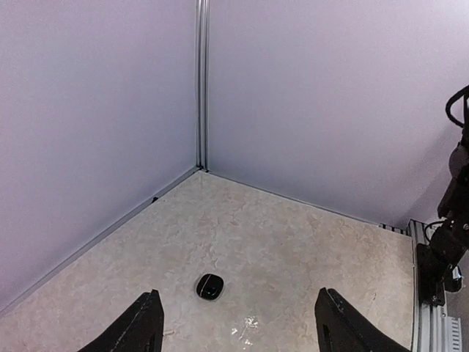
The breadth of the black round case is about 1.8 inches.
